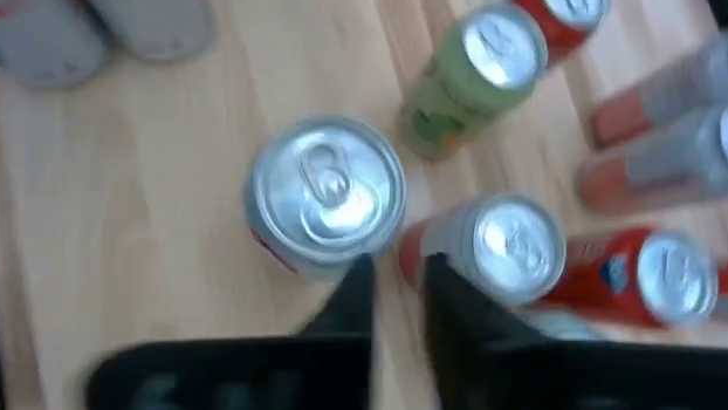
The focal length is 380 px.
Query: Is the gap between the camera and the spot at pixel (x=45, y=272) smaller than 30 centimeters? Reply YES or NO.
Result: YES
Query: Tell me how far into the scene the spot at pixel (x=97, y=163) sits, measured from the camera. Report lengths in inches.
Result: 9.5 inches
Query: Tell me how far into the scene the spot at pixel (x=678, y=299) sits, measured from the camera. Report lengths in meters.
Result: 0.214 meters
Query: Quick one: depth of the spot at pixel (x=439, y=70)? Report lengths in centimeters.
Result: 24.2 centimeters
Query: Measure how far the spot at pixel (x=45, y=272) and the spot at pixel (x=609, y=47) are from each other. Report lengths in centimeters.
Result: 52.7 centimeters
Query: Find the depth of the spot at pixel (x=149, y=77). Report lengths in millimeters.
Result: 258 millimeters
